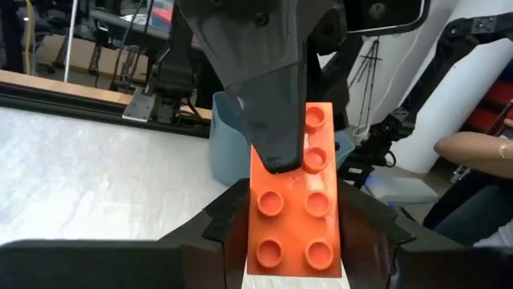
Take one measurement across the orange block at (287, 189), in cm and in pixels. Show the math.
Actual size ≈ 3.0 cm
Edges: (251, 189), (336, 189)
Apparent size = 336 − 251 = 85 px
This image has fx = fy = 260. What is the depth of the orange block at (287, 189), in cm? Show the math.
Distance = focal length × actual size ÷ apparent size = 260 × 3.0 ÷ 85 = 9.2 cm
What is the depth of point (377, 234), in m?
0.064
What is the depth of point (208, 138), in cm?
61.6
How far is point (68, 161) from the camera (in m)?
0.409
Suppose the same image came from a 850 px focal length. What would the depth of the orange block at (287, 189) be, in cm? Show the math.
Distance = focal length × actual size ÷ apparent size = 850 × 3.0 ÷ 85 = 30.0 cm
